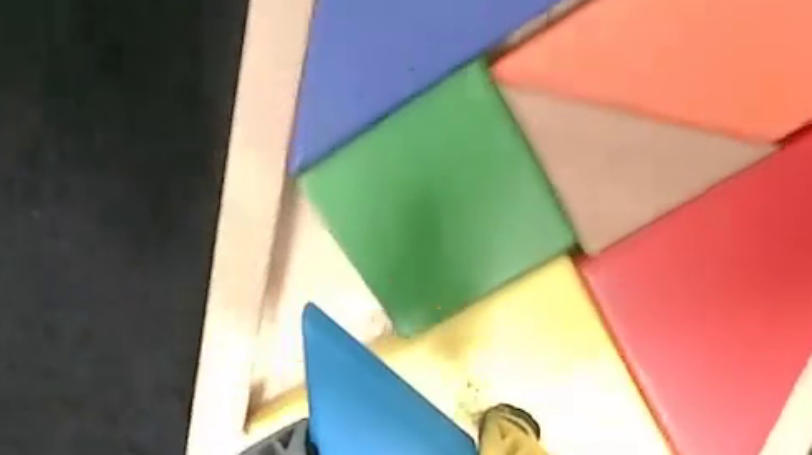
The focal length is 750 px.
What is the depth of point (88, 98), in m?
0.121
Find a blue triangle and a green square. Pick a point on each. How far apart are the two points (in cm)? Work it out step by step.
Blue triangle: at (393, 452), depth ≈ 11.5 cm
Green square: at (438, 202), depth ≈ 12.7 cm
Gap across the image ≈ 4.1 cm
Depth gap = 12.7 - 11.5 = 1.2 cm
Straight-line distance = √(gap across the image² + depth gap²) = √(4.1² + 1.2²) = 4.3 cm
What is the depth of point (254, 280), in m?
0.133
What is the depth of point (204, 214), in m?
0.130
